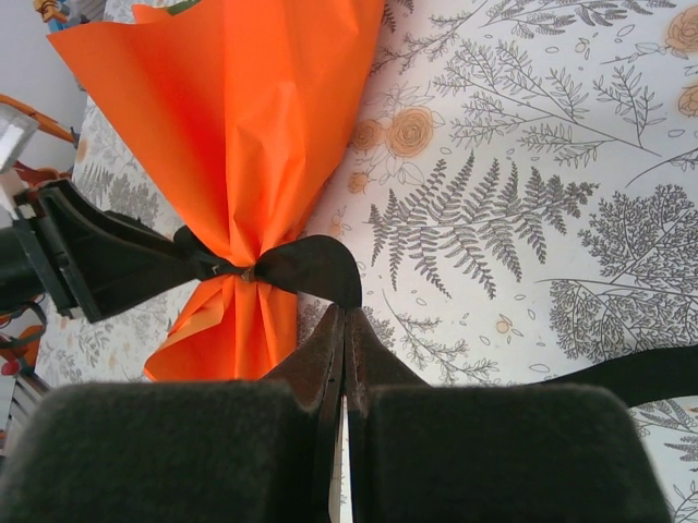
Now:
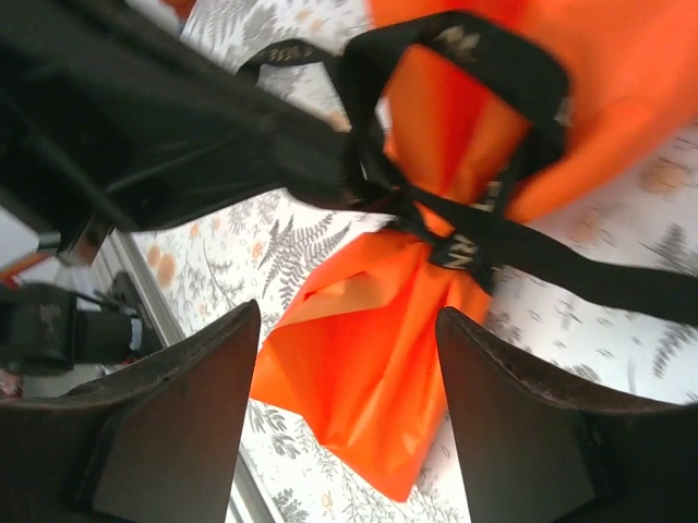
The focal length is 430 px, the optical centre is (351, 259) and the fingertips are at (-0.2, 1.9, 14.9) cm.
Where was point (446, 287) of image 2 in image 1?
[256, 295]
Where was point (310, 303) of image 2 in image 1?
[170, 338]
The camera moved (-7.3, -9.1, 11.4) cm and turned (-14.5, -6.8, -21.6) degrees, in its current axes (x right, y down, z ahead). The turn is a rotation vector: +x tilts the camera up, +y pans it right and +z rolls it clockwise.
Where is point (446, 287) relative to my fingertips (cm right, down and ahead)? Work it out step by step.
In image 1: (256, 295)
Lens distortion: small
With the camera's turn undone = (256, 295) rotated by (14.5, 6.8, 21.6) degrees = (320, 160)
Parallax in y = 160 - 287 = -127 px
Pixels from centre = 160 - 259 = -99 px
Depth = (focal length · move down - pixels from centre · move ahead) / parallax = (430 · (-9.1) - (-99) · 11.4) / (-127) = (-3913 - (-1128.6)) / (-127) = -2784.4 / (-127) = 21.9 cm
Right of the camera = (x - centre x) · depth / focal length = (446 - 351) · 21.9 / 430 = 4.8 cm
Down from the camera = (y - centre y) · depth / focal length = (287 - 259) · 21.9 / 430 = 1.4 cm
Offset = (right, down, depth) - fingertips = (4.8, 1.4, 21.9) - (-0.2, 1.9, 14.9) = (5.0, -0.5, 7.0) cm
If I closed now, would that point be between the fingertips? no
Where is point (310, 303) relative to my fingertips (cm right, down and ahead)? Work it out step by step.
In image 1: (170, 338)
Lens distortion: small
With the camera's turn undone = (170, 338) rotated by (14.5, 6.8, 21.6) degrees = (230, 170)
Parallax in y = 170 - 303 = -133 px
Pixels from centre = 170 - 259 = -89 px
Depth = (focal length · move down - pixels from centre · move ahead) / parallax = (430 · (-9.1) - (-89) · 11.4) / (-133) = (-3913 - (-1014.6)) / (-133) = -2898.4 / (-133) = 21.8 cm
Right of the camera = (x - centre x) · depth / focal length = (310 - 351) · 21.8 / 430 = -2.1 cm
Down from the camera = (y - centre y) · depth / focal length = (303 - 259) · 21.8 / 430 = 2.2 cm
Offset = (right, down, depth) - fingertips = (-2.1, 2.2, 21.8) - (-0.2, 1.9, 14.9) = (-1.9, 0.3, 6.9) cm
If I closed now, would that point be between the fingertips? no
